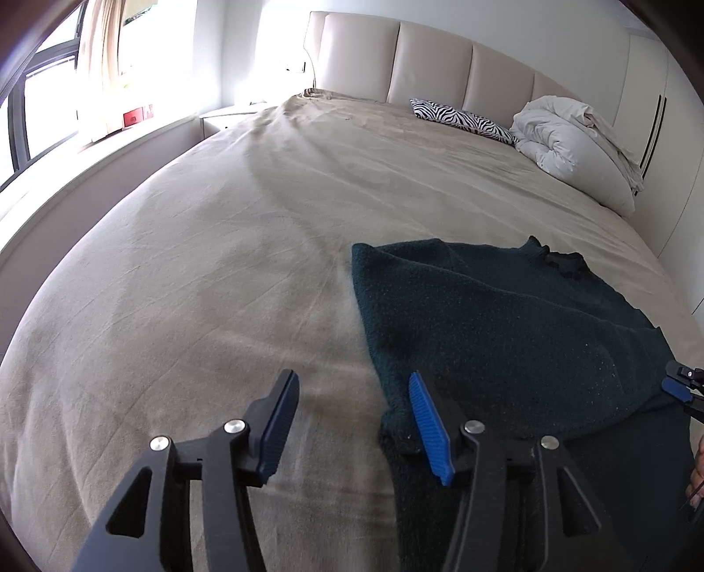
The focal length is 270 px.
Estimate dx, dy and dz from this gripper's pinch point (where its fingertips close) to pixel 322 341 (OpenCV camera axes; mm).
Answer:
(-17, -13, 26)

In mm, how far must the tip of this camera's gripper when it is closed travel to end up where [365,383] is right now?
16

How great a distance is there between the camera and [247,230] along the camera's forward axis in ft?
0.74

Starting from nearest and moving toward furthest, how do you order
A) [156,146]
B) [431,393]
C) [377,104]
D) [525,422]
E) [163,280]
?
[431,393] → [525,422] → [163,280] → [156,146] → [377,104]

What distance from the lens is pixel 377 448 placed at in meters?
0.12

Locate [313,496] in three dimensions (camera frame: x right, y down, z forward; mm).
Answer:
(-17, 86, 96)

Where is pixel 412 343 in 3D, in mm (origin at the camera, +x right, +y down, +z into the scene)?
(36, 24, 156)

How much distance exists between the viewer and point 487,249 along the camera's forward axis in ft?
0.83

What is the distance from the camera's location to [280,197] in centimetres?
27.7

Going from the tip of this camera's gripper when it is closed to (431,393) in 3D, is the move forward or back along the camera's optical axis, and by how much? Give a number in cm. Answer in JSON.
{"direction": "back", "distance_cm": 3.3}

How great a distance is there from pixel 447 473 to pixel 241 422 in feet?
0.21

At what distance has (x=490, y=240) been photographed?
0.28 metres

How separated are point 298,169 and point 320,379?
31.0 cm

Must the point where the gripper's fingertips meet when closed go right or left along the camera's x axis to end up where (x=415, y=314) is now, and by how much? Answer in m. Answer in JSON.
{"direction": "right", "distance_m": 0.041}

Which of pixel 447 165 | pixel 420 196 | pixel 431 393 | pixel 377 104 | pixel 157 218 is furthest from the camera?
pixel 377 104

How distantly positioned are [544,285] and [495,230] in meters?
0.11

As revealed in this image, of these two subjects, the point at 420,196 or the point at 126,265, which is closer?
the point at 126,265

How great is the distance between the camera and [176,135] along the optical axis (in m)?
1.03

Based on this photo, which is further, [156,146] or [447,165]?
[156,146]

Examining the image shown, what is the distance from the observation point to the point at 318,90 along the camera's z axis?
1.20 m

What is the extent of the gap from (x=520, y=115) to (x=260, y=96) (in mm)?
1610

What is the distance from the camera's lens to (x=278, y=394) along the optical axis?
0.306ft

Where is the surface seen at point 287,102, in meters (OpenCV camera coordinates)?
(-0.255, -0.795, 0.827)

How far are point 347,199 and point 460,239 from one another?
0.440ft

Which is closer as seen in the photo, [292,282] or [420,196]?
[292,282]

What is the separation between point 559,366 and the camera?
15.3cm

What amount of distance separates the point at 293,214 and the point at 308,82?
5.506 ft
